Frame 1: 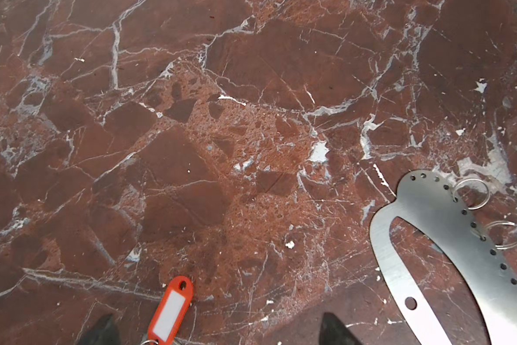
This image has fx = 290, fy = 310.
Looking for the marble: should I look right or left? left
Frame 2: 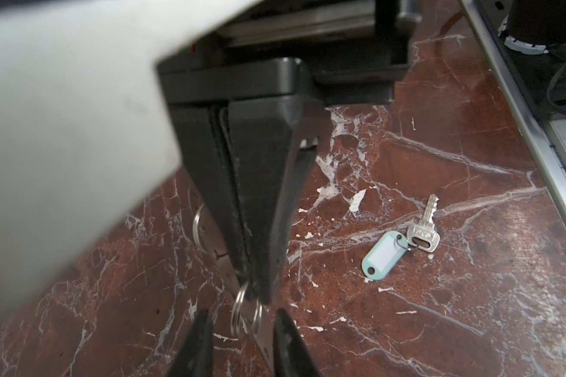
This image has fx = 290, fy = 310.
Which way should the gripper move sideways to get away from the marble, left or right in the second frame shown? left
